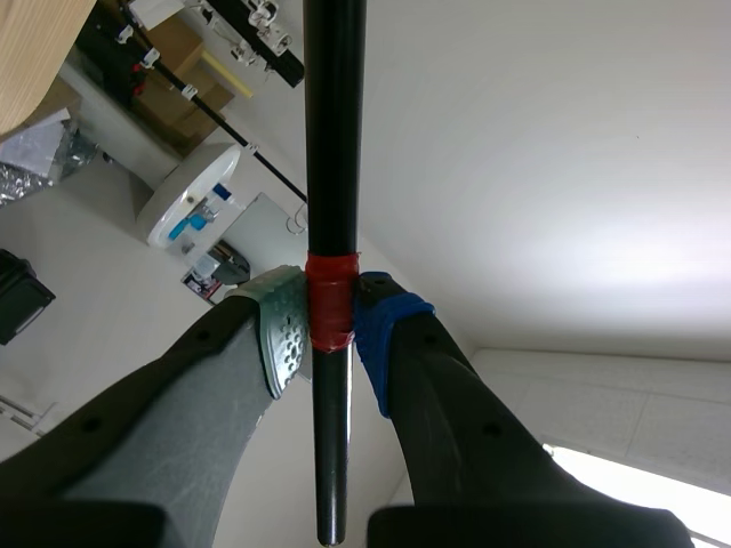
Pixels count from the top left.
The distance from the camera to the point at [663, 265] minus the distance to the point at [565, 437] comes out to -0.47 m.
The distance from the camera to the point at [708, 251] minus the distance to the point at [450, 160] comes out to -0.35 m.
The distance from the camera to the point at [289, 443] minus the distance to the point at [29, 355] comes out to 0.51 m.
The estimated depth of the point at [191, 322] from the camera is 2.19 m.
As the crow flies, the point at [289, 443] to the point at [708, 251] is 2.03 m.
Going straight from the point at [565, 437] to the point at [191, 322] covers 1.81 m.
